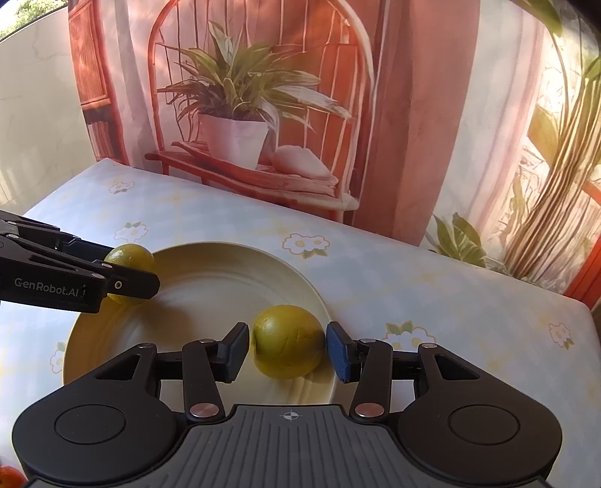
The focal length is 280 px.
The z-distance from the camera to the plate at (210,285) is 0.228 m.
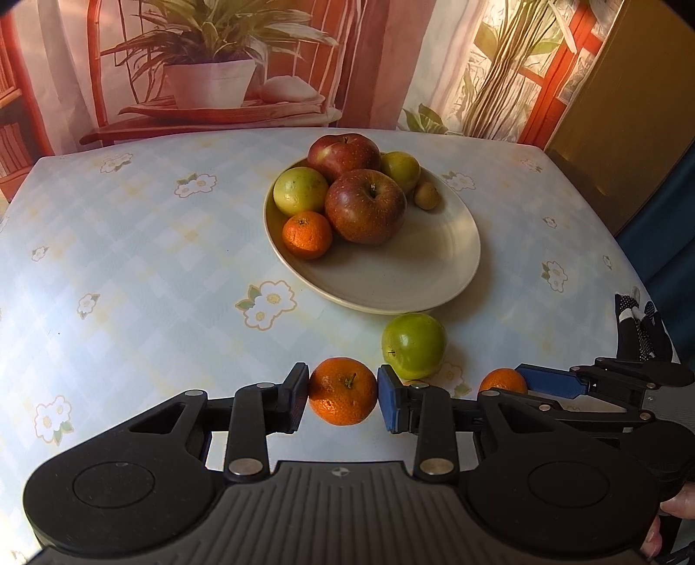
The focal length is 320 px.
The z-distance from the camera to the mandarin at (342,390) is 0.146 m.
